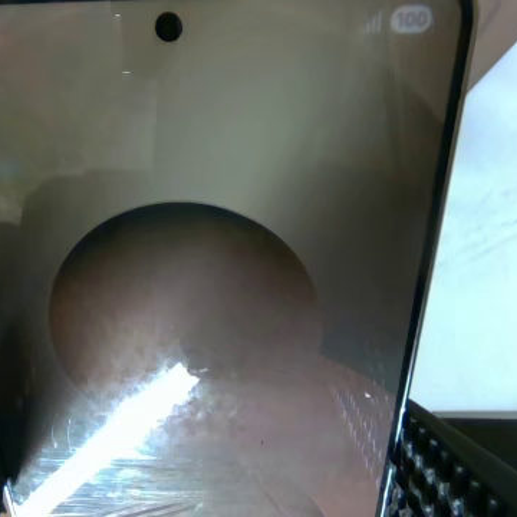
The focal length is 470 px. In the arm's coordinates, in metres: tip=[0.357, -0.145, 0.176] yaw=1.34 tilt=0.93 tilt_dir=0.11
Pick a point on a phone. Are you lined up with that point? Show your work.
Phone: at (181, 151)
Going straight down, the gripper lands at: (201, 424)
Error right in the picture ≈ 0.014 m, after correcting for the viewing angle (in raw pixels, the point is left of the landing spot)
Error up in the picture ≈ 0.038 m
Picture right, in the arm's axes = (cos(yaw), sin(yaw)) = (cos(1.34), sin(1.34)) = (0.229, 0.973)
Picture up, in the arm's axes = (-sin(yaw), cos(yaw)) = (-0.973, 0.229)
Move = error right · picture right + error up · picture up = 0.014 · (0.229, 0.973) + 0.038 · (-0.973, 0.229) = (-0.034, 0.022) m
Target = tip + move = (0.357, -0.145) + (-0.034, 0.022) = (0.323, -0.123) m
Distance to move = √((-0.034)² + 0.022²) = 0.040 m
Lined up (within 0.02 m)? 0.040 ≥ 0.02, so no
